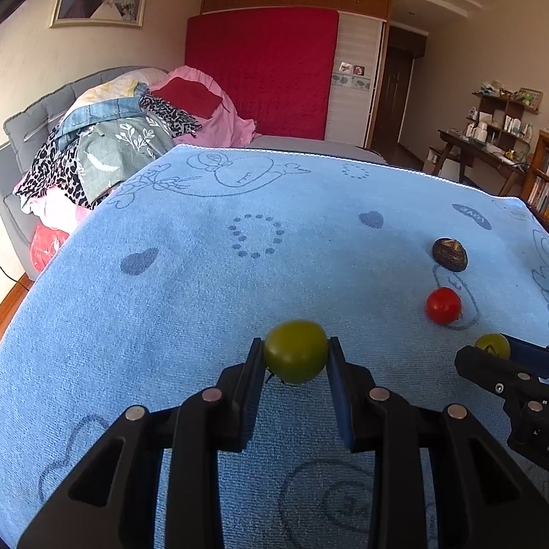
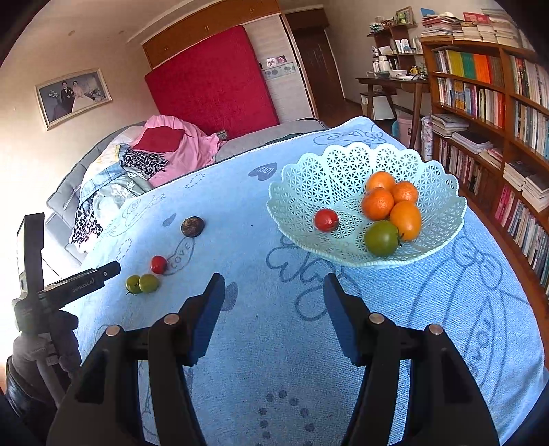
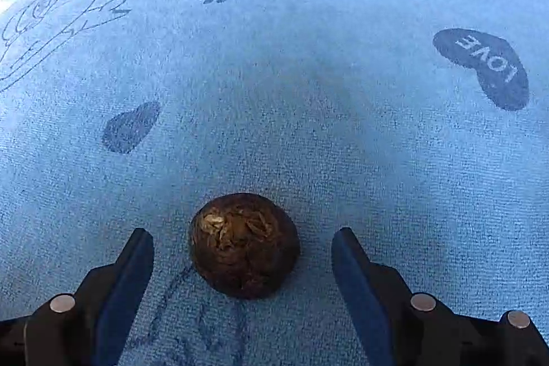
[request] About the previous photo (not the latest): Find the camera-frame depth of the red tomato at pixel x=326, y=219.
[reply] The red tomato at pixel x=326, y=219 appears at a camera distance of 0.225 m.
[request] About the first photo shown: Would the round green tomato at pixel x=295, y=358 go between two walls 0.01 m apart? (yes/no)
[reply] no
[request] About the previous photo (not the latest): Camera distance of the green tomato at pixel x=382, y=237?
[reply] The green tomato at pixel x=382, y=237 appears at a camera distance of 0.174 m.
